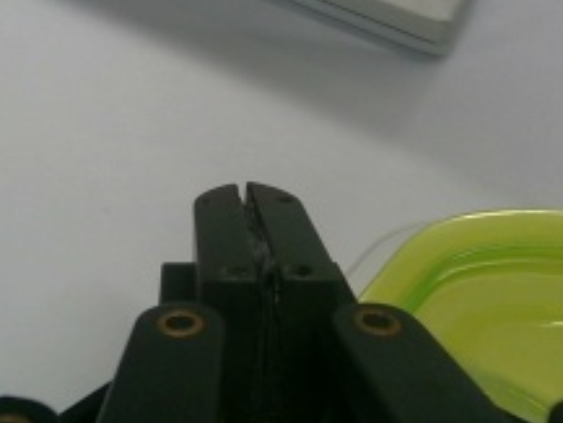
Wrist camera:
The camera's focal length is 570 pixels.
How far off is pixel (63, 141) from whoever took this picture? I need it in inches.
7 inches
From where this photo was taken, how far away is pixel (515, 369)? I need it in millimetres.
144 millimetres
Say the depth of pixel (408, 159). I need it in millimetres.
187 millimetres
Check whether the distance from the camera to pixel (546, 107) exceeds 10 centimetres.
yes
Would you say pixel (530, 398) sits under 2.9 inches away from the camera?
no
